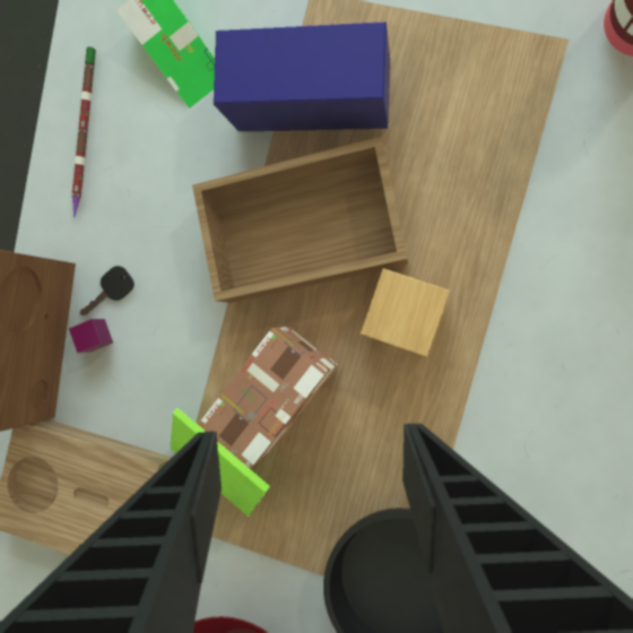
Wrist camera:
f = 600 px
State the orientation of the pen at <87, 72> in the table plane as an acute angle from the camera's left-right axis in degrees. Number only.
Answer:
84
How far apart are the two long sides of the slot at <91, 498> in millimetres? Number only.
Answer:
11
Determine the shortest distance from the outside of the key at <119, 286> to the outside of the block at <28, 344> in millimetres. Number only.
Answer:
11
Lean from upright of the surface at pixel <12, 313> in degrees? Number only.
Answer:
0
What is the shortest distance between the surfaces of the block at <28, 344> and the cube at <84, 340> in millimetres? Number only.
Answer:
14
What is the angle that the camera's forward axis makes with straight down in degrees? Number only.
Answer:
10
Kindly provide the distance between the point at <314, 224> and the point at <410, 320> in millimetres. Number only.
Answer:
118
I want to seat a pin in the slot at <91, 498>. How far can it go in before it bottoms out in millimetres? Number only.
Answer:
4
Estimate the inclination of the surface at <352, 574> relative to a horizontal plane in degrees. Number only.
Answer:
0
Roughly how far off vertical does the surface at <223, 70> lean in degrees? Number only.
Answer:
90
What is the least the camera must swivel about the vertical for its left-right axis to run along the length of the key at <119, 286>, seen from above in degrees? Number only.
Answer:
38
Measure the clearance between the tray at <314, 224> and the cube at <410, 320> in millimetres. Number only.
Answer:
4
